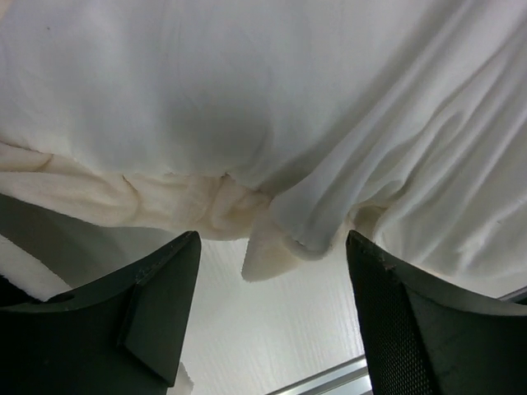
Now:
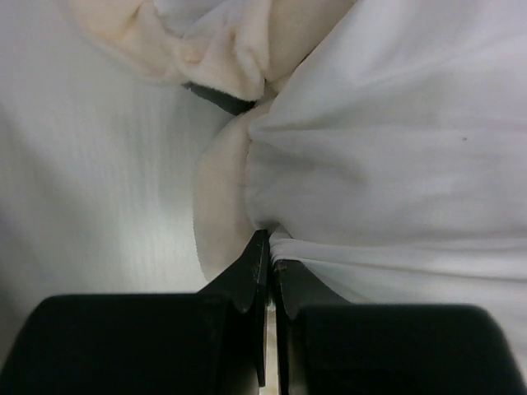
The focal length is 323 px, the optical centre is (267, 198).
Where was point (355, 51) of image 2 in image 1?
out of view
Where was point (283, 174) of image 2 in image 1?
out of view
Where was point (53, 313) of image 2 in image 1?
on the gripper
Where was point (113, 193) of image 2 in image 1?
out of view
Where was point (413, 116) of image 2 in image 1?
out of view
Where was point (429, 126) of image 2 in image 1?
out of view
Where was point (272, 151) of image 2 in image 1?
out of view
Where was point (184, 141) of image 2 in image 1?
out of view
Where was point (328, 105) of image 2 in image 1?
out of view
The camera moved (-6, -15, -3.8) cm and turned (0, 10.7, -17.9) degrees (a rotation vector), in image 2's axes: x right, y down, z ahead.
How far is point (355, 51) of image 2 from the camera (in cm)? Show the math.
Same point in image 1: out of view, so can't triangulate
Depth ≈ 12.3 cm
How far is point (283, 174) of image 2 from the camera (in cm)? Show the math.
Same point in image 1: out of view, so can't triangulate
Depth ≈ 14.3 cm
